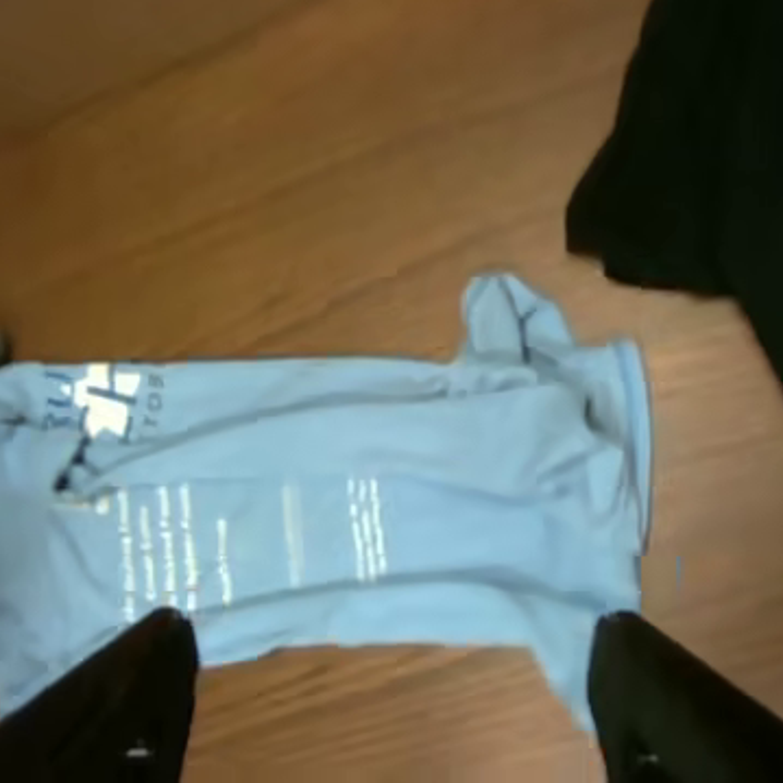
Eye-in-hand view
**In the approach direction, what's the distance between the fingertips and the blue shirt at (332,522) in cm? Just the number.**
37

**Side of the blue shirt at (332,522) with respect to the end effector: left or right?**
left

